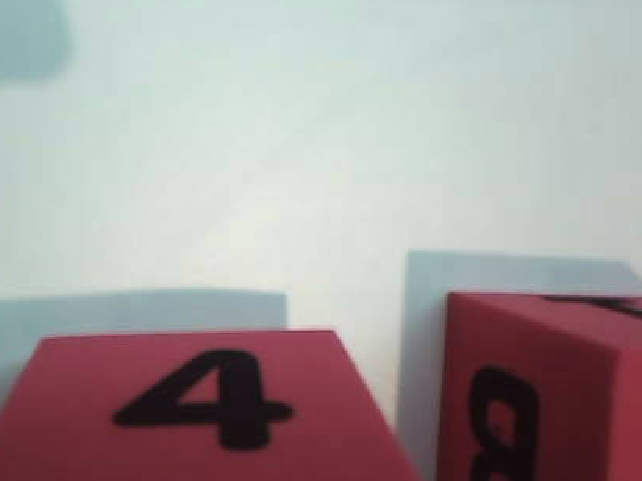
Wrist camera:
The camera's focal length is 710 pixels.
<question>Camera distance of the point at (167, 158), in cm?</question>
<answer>13.2 centimetres or so.</answer>
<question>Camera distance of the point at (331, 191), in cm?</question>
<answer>14.2 centimetres or so.</answer>
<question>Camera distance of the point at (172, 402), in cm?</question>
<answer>9.6 centimetres or so.</answer>
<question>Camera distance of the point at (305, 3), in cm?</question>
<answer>13.6 centimetres or so.</answer>
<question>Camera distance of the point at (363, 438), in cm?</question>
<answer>9.0 centimetres or so.</answer>
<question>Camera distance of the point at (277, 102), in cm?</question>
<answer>13.7 centimetres or so.</answer>
